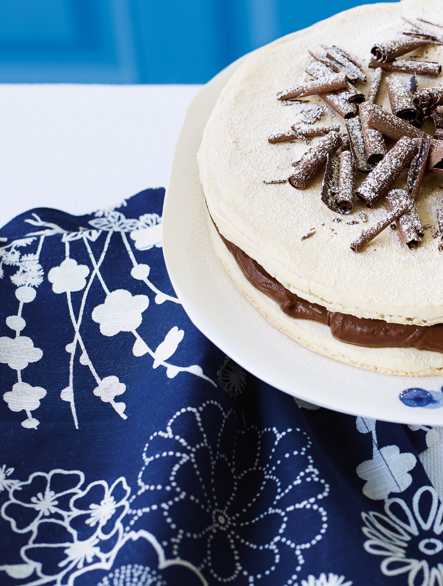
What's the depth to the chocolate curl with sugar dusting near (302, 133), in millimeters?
498 millimeters
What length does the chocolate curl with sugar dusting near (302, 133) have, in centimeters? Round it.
4 centimeters
